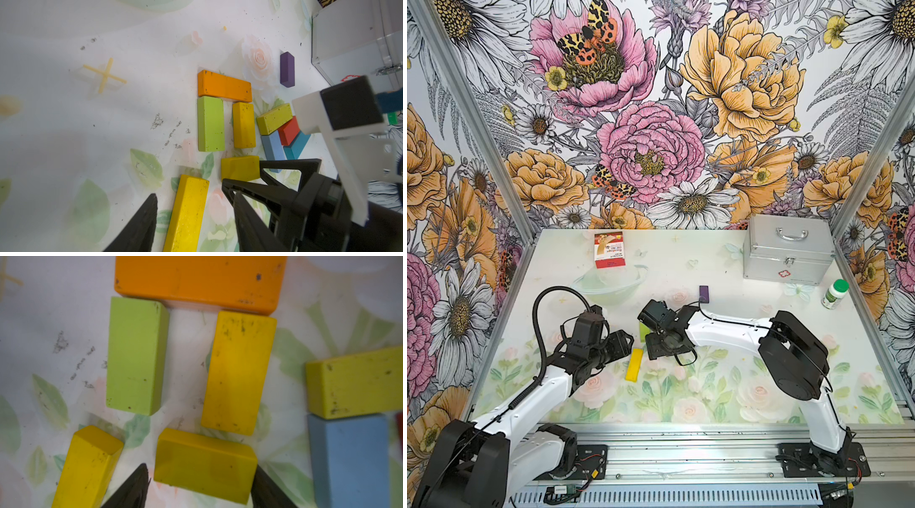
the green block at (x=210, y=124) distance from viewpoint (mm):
163
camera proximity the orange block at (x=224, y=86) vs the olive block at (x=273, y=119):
orange block
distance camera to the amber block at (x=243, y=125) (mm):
193
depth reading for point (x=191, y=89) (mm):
170
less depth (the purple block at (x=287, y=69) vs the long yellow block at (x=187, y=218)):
long yellow block
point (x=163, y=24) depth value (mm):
159
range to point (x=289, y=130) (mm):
258
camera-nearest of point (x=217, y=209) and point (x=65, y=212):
point (x=65, y=212)
